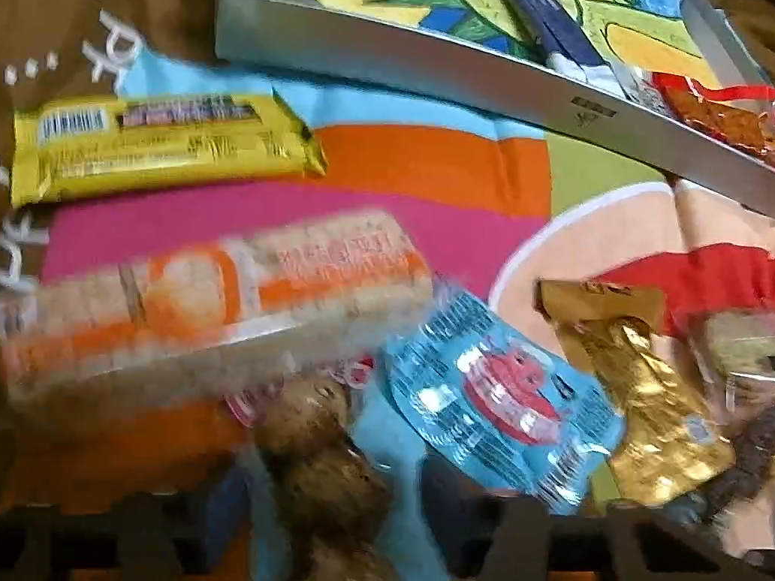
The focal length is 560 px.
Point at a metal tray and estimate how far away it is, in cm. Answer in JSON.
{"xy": [261, 26], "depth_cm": 19.5}
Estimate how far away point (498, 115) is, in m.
0.235
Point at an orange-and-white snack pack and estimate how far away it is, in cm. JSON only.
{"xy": [220, 317], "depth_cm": 14.0}
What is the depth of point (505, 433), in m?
0.183
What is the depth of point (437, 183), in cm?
21.4
